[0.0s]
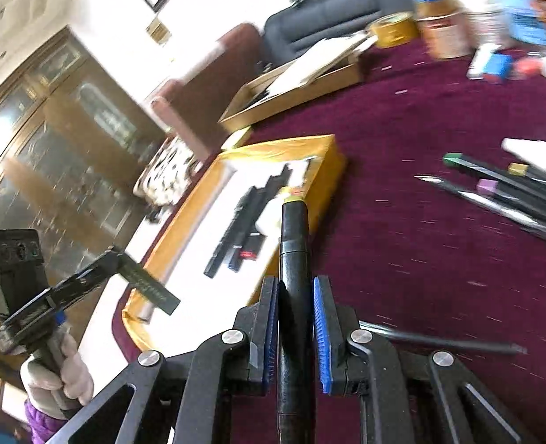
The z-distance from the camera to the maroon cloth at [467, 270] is 16.4 cm.
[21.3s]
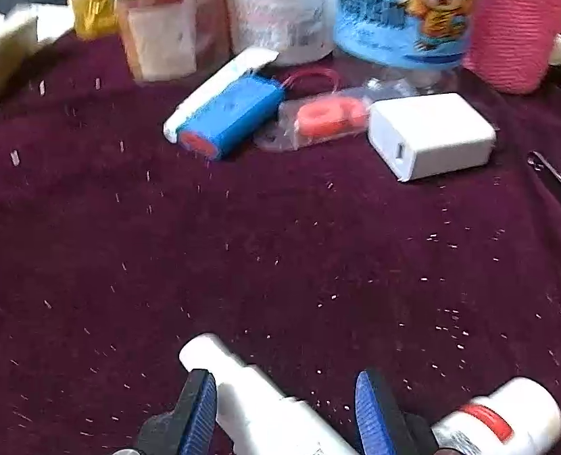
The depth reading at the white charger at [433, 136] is 20.4 cm.
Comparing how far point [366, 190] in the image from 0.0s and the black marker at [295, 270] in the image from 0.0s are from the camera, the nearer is the black marker at [295, 270] in the image from 0.0s.
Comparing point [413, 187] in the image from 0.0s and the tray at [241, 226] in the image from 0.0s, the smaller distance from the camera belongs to point [413, 187] in the image from 0.0s.
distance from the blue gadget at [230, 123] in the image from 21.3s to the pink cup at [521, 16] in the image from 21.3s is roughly 21.5 cm
